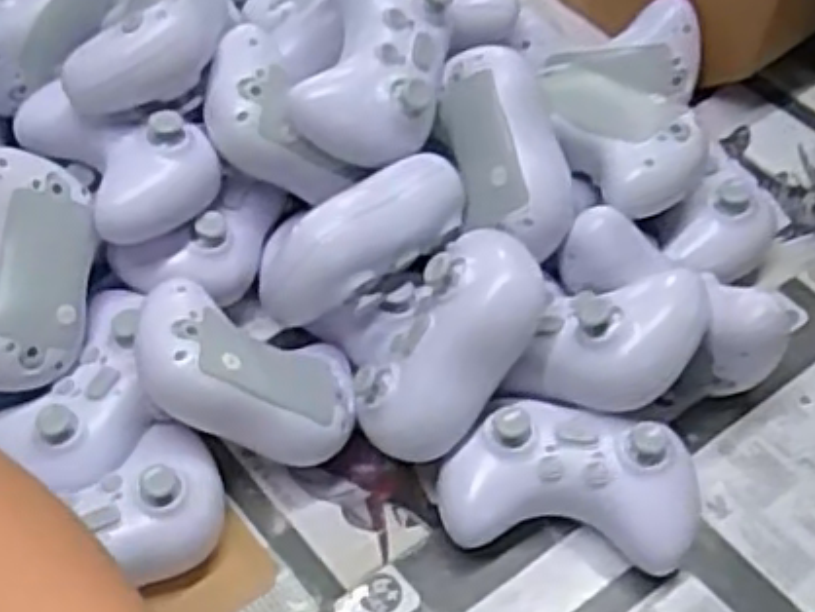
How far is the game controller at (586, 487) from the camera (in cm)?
52.0
